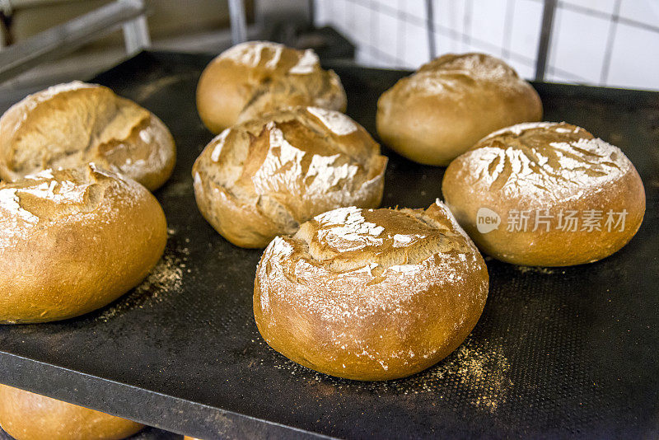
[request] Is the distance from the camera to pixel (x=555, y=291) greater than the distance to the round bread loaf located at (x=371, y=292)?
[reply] yes
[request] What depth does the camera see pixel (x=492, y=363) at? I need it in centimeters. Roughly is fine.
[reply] 70 centimeters
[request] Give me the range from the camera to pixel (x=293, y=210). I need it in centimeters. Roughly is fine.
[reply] 81 centimeters
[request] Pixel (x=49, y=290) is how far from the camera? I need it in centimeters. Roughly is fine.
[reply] 72 centimeters
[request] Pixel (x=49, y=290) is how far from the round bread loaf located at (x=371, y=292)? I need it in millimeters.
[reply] 289 millimeters
